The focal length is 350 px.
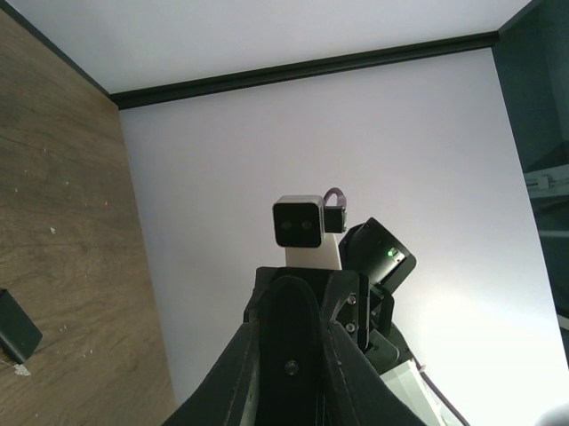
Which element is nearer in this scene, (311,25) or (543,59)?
(311,25)

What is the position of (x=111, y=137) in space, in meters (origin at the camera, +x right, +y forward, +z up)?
(-0.349, 0.683, 0.156)

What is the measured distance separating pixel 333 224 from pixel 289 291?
0.216 meters

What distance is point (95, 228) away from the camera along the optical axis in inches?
21.11

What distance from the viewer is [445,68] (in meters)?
0.870

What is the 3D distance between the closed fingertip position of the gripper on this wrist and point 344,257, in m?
0.283

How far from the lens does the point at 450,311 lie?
84.0 centimetres

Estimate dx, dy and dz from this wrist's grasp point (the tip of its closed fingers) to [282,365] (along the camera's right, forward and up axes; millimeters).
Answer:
(-2, -26, 5)

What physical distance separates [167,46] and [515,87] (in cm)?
291.6

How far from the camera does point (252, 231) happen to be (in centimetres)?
81.8

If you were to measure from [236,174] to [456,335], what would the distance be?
65.7 centimetres

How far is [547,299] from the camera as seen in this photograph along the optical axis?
858 mm

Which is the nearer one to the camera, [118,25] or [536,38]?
[118,25]

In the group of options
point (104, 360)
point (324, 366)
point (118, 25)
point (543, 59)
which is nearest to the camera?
point (324, 366)

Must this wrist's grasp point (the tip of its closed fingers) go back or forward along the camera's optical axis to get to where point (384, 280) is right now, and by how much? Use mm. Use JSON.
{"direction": "forward", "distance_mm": 269}

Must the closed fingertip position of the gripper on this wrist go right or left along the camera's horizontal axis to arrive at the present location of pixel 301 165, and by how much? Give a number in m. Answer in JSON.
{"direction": "right", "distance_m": 0.032}

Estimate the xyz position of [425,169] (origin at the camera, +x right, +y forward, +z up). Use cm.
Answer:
(33.8, 85.4, 11.6)

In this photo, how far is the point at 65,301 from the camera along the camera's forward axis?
42.0 centimetres

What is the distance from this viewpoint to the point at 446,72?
869mm

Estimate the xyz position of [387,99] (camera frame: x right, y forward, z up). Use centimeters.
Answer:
(24.4, 85.5, 28.7)

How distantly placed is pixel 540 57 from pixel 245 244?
3.059 m

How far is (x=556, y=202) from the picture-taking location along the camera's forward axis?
2.507 metres

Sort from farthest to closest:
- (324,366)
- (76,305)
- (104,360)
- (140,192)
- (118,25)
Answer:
(140,192), (118,25), (104,360), (76,305), (324,366)

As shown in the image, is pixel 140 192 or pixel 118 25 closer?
pixel 118 25

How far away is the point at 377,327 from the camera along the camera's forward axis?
37.0cm

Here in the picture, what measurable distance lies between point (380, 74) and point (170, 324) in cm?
77.9

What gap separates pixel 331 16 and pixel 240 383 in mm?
732
